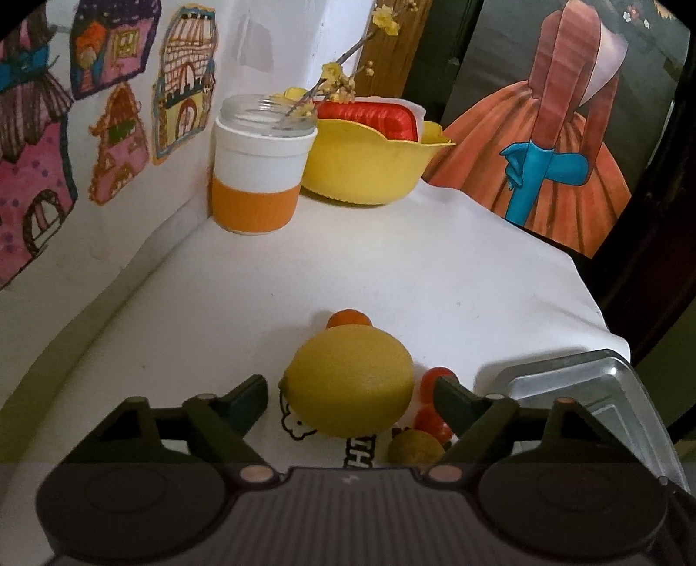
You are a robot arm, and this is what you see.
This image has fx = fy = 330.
ok so point (332,282) and point (516,146), which one is further away from the camera in this shot
Answer:
Point (516,146)
Is there an orange-and-white jar in view?
Answer:
Yes
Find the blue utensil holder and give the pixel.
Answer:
No blue utensil holder visible
Give the pixel coordinates of the small brown fruit.
Answer:
(416,449)
Is the yellow lemon located more distant from the camera compared to point (220,353)?
Answer:
No
